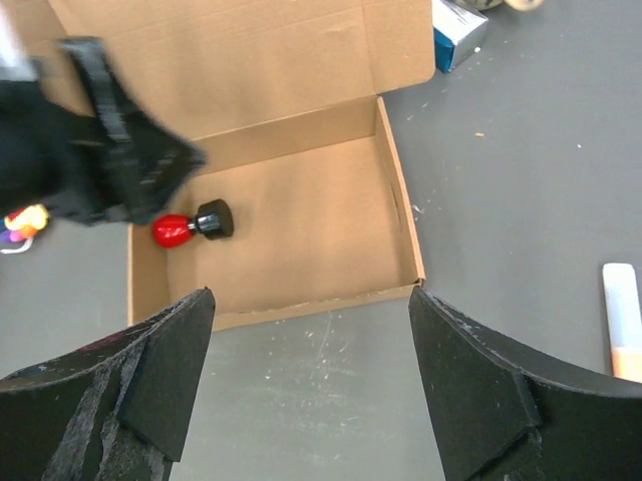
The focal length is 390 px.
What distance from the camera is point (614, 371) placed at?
1.049 ft

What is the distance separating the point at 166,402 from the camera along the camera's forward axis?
10.3 centimetres

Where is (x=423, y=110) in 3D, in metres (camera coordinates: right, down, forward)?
(0.112, -0.145, 0.426)

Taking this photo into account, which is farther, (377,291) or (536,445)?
(377,291)

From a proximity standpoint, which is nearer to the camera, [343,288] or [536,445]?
[536,445]

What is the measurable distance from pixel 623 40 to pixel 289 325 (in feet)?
1.50

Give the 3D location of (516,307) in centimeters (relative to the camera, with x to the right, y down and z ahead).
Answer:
(17.6, 5.7, 35.3)

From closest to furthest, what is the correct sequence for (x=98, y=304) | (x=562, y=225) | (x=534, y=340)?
1. (x=534, y=340)
2. (x=562, y=225)
3. (x=98, y=304)

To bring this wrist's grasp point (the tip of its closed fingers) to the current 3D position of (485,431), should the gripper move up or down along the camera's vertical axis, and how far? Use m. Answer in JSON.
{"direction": "down", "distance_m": 0.021}

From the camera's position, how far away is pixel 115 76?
0.20 metres

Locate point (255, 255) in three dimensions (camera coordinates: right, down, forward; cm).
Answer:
(-6.8, 1.1, 41.0)

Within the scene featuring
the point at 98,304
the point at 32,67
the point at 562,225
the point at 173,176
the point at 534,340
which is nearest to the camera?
the point at 32,67

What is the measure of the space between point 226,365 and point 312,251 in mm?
141

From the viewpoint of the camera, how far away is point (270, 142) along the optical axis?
41.4cm

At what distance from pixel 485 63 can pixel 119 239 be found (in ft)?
1.49

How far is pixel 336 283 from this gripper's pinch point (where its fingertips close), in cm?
23.9

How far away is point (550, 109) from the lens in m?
0.40

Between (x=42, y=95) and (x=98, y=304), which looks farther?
(x=98, y=304)

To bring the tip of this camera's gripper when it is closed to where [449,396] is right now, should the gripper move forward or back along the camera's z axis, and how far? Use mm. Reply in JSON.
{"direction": "back", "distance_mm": 42}

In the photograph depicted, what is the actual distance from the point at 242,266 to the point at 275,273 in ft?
0.12

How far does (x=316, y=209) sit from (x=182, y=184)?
0.17 m

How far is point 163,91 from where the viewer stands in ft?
1.19

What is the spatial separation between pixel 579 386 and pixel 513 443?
1.8 centimetres

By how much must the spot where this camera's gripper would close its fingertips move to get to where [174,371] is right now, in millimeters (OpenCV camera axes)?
(-37, 15, -41)

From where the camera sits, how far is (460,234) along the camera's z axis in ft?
1.25

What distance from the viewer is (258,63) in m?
0.35

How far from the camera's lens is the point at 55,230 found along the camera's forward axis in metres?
0.46
